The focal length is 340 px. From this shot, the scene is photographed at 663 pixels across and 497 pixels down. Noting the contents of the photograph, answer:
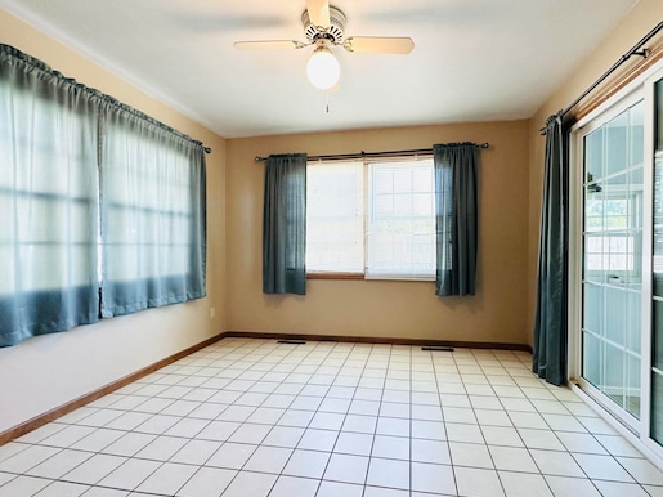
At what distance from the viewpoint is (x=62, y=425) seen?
2300 millimetres

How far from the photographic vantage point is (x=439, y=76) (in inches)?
108

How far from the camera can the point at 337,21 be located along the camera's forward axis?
80.8 inches

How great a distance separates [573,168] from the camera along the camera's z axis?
2.64 m

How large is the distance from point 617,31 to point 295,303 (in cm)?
383

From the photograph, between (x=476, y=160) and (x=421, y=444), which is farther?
(x=476, y=160)

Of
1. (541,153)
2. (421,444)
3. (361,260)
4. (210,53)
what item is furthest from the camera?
(361,260)

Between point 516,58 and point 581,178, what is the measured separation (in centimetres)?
108

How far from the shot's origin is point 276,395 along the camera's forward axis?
265 centimetres

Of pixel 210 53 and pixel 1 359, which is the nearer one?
pixel 1 359

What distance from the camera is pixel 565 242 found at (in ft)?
8.56

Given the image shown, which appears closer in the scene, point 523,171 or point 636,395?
point 636,395

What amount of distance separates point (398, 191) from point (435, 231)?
655mm

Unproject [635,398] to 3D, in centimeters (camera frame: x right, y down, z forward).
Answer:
(190, 93, 194)

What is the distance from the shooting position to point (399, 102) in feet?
10.7

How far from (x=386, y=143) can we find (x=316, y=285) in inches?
75.9

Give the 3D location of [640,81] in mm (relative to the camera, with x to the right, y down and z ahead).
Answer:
(1791, -965, 1816)

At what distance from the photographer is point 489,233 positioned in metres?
3.68

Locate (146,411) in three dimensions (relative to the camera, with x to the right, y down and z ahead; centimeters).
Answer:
(-129, 115, 246)

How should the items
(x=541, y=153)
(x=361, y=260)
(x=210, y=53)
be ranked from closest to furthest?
(x=210, y=53), (x=541, y=153), (x=361, y=260)

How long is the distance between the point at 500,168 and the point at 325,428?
3.20 meters

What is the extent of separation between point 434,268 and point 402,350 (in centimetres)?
101

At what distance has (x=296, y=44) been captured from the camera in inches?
80.1
